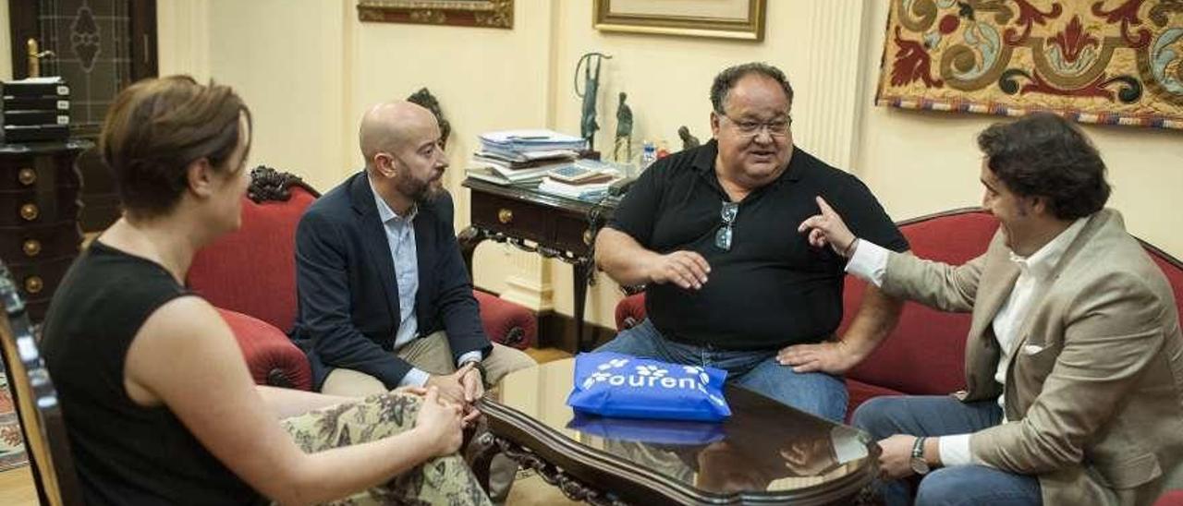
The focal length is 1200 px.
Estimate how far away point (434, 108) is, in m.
4.96
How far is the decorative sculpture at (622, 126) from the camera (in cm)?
413.3
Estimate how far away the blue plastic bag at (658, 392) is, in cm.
230.5
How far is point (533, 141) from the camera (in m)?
4.00
